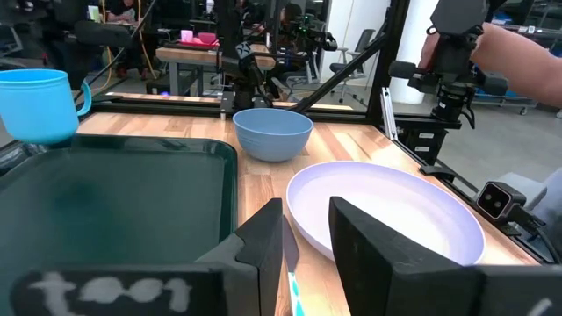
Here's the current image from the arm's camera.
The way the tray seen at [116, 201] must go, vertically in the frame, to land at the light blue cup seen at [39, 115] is up.
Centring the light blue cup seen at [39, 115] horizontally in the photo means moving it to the right.
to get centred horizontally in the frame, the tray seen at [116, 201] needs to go right.
